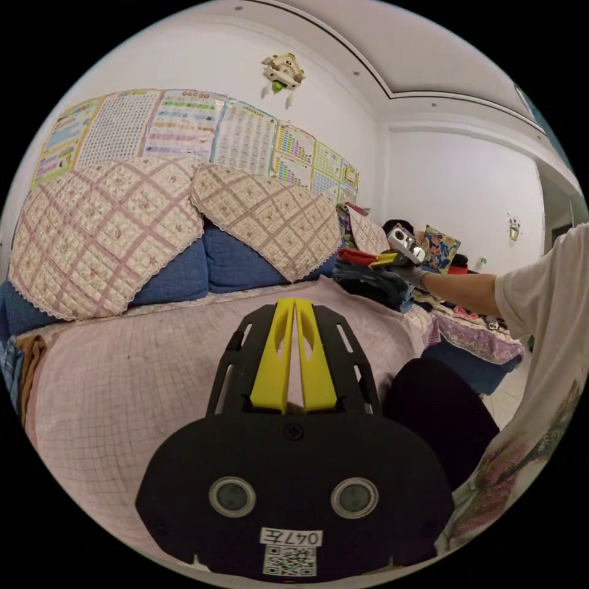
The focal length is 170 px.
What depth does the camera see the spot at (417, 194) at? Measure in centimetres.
roughly 196.0 centimetres
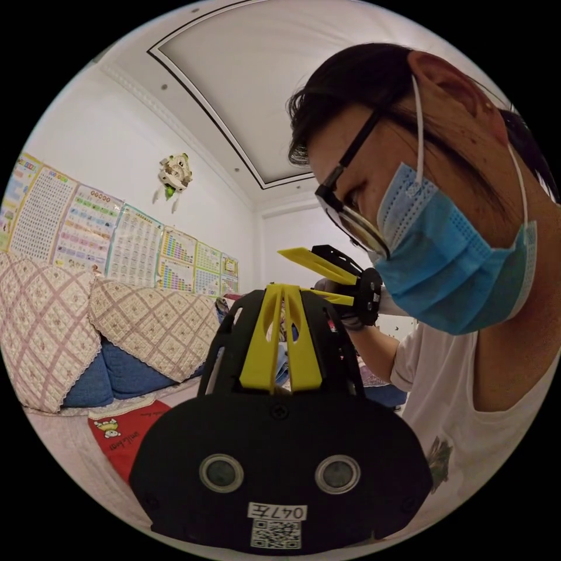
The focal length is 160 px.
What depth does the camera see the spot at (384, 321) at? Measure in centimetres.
roughly 250.4 centimetres
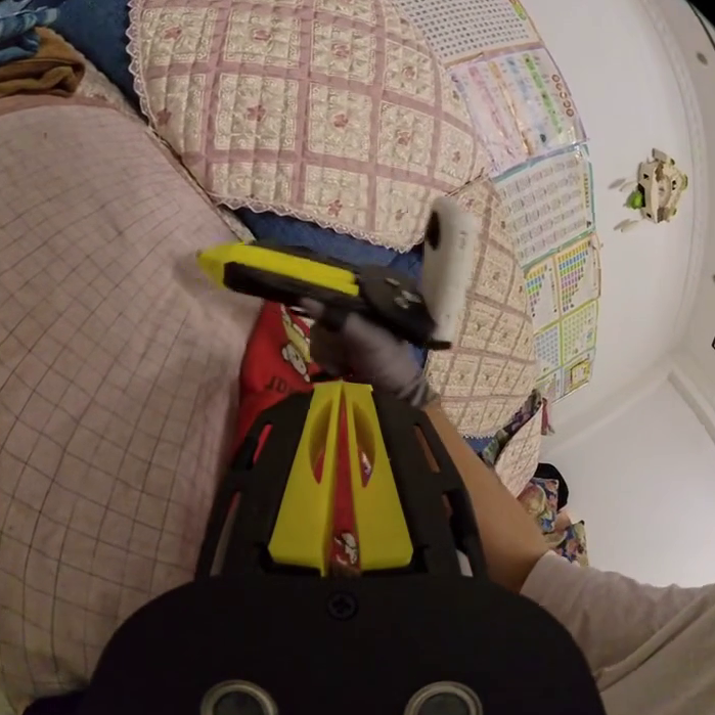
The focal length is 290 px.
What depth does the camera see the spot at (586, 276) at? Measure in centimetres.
roughly 141.1 centimetres
